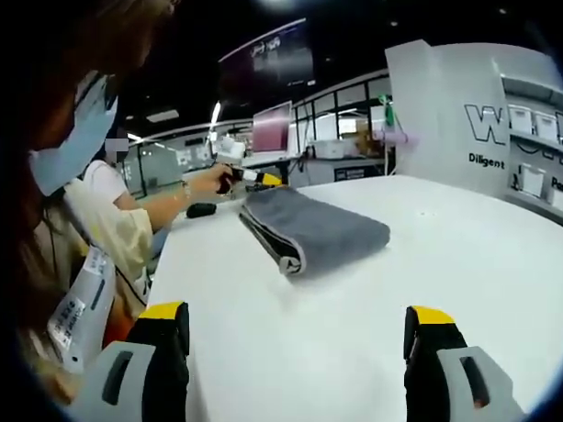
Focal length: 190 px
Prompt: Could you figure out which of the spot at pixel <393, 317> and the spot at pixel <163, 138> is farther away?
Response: the spot at pixel <163, 138>

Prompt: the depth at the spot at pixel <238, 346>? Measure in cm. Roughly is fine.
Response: about 15 centimetres

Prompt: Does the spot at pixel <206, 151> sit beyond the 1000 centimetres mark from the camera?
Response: no

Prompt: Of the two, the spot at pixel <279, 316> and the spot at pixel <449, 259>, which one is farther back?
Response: the spot at pixel <449, 259>

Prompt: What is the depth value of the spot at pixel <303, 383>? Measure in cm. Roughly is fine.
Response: about 11 centimetres

